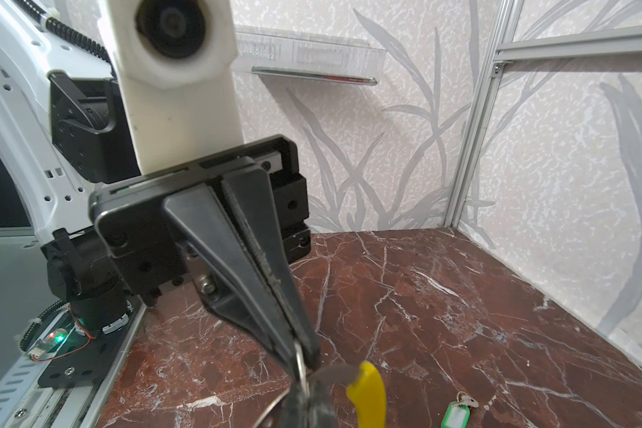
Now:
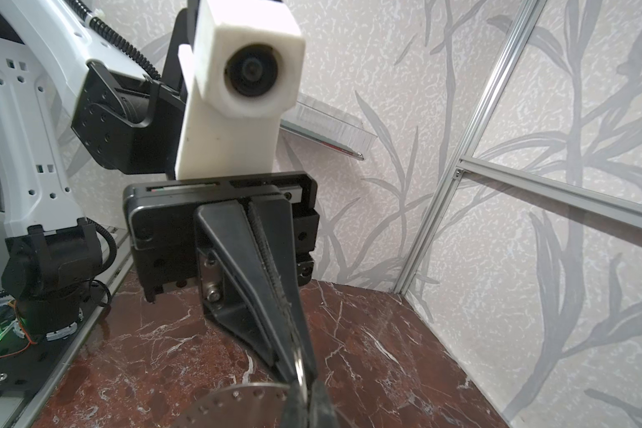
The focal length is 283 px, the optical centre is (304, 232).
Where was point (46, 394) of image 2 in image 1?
[111, 380]
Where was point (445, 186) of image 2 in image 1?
[483, 89]
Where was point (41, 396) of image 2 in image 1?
[107, 382]
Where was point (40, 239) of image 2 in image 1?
[67, 242]
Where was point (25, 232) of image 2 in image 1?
[52, 237]
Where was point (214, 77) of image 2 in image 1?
moved
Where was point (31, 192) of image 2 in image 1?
[47, 198]
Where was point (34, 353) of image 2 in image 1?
[96, 346]
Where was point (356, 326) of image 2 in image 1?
[404, 268]
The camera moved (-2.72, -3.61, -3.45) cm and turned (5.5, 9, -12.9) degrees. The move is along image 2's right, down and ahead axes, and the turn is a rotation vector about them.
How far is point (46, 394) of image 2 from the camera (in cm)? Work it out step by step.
Match in image 1: (111, 380)
Lens distortion: small, but non-square pixels can throw off triangulation
Depth ≈ 32.4 cm
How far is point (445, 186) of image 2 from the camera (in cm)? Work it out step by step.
Match in image 1: (483, 89)
Lens distortion: small, but non-square pixels can throw off triangulation
Depth ≈ 78.6 cm
